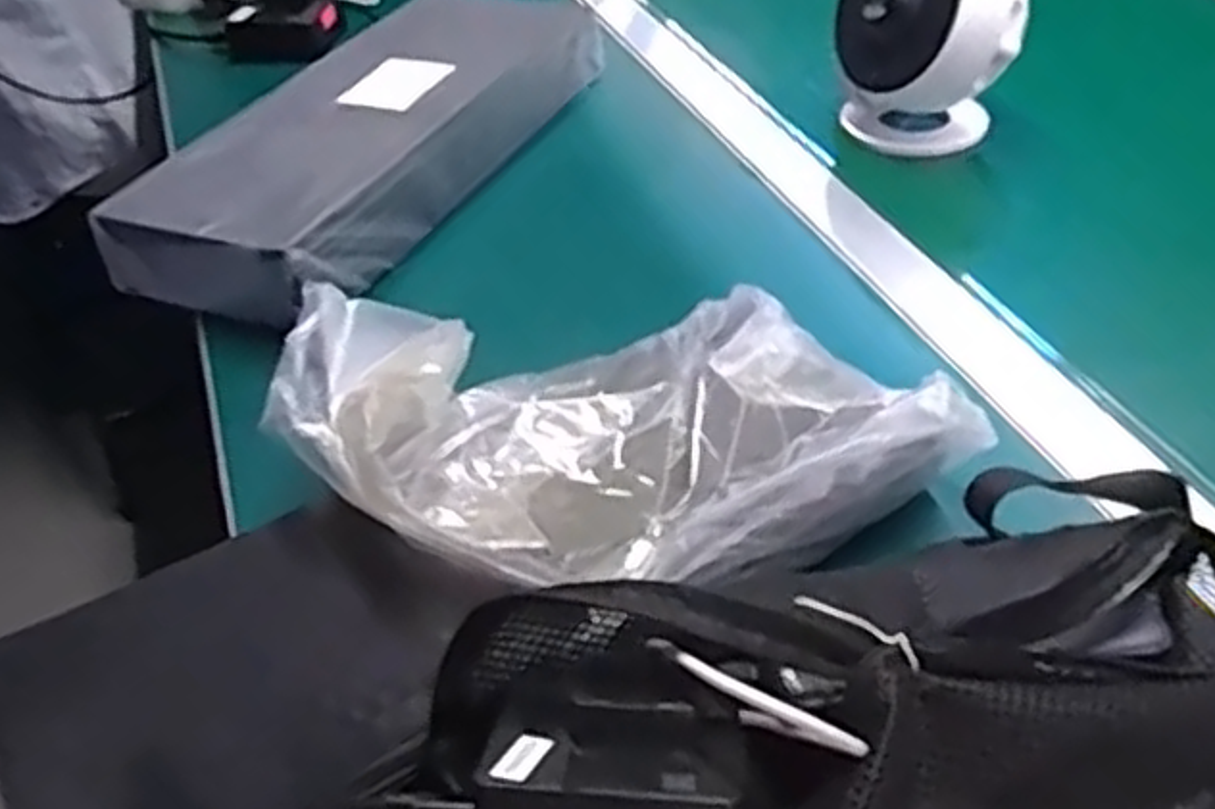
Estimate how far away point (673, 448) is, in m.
0.459
